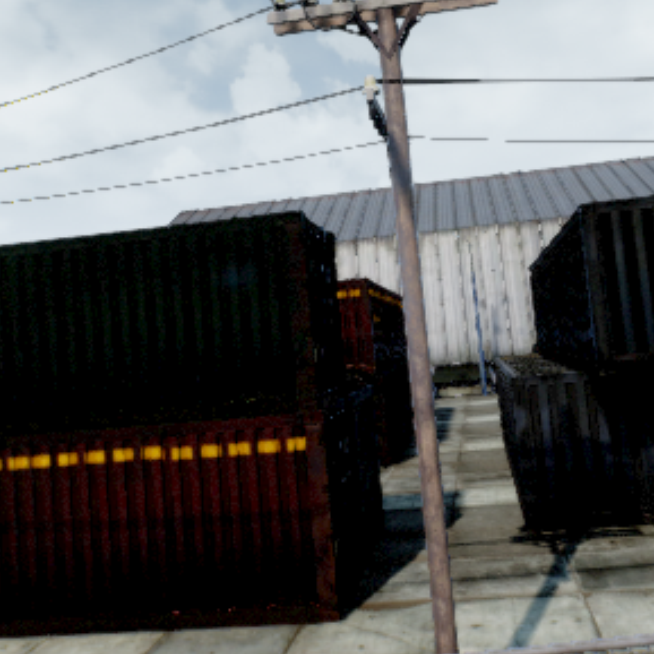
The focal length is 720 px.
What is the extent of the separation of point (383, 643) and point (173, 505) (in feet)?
12.2

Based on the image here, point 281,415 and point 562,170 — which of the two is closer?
point 281,415

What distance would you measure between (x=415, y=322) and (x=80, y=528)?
23.4 feet

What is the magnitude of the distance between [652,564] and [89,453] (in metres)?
9.03

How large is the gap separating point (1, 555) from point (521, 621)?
7.87m

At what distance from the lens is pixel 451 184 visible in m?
60.6

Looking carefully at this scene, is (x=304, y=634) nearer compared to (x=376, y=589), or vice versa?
(x=304, y=634)

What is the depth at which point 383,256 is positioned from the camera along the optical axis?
5103 cm

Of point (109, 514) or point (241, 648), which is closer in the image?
point (241, 648)

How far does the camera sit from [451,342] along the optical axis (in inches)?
1912

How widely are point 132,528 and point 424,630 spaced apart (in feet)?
15.1

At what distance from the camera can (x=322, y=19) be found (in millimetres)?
7508

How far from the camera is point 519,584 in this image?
11.3 meters

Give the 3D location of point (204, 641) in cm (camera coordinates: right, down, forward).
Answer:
(-165, 436, 1064)

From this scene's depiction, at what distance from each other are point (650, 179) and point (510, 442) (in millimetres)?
41069

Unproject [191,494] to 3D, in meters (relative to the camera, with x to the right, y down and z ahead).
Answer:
(-1.97, 2.47, 11.25)

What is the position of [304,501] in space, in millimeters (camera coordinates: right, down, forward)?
(-276, 2525, 10900)

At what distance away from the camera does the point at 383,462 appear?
23.0m

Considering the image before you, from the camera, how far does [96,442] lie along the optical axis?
1154cm

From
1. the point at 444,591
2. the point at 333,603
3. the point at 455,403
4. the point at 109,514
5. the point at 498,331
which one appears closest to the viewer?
the point at 444,591

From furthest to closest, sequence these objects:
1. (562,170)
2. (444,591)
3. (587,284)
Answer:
(562,170) > (587,284) > (444,591)

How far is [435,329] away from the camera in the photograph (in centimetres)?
4901

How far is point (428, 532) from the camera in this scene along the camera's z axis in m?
7.06
